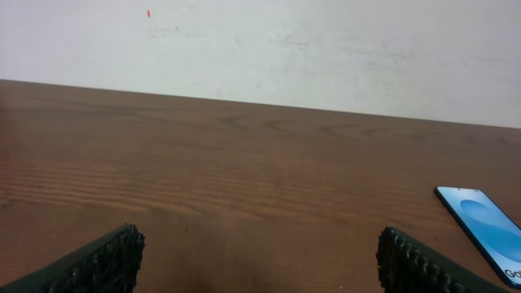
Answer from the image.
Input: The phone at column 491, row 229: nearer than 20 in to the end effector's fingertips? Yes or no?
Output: yes
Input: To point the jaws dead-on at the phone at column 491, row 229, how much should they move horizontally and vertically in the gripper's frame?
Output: right: 11.6 in, down: 6.7 in
